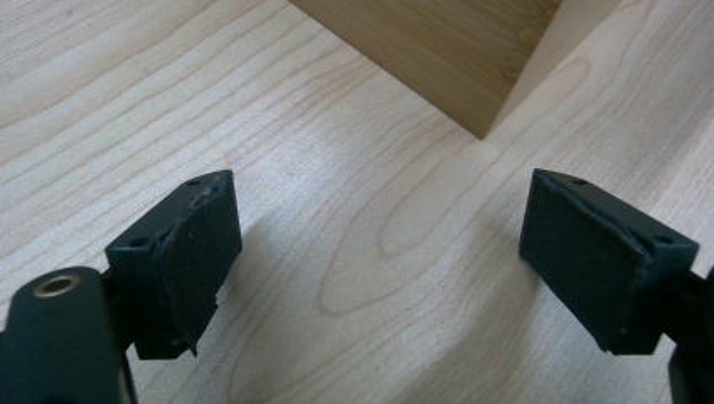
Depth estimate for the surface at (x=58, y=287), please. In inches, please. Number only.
2.5
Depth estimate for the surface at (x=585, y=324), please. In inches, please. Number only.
2.9
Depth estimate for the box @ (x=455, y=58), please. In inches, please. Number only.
3.9
